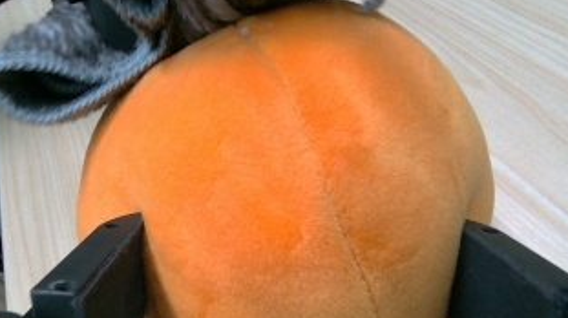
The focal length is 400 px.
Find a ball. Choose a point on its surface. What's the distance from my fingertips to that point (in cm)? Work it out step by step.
Where the fingertips would meet: at (285, 231), depth ~ 11.2 cm
Ball: at (287, 209), depth ~ 7.1 cm
Forward = object depth - fingertip depth = 7.1 - 11.2 = -4.1 cm
Right of the fingertips ~ -0.3 cm
Down from the fingertips ~ -0.6 cm
Straight-line distance = sqrt(forward**2 + right**2 + down**2) = sqrt((-4.1)**2 + (-0.3)**2 + (-0.6)**2) = 4.2 cm
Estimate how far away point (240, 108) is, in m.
0.08
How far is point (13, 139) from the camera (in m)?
0.26
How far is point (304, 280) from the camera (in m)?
0.07
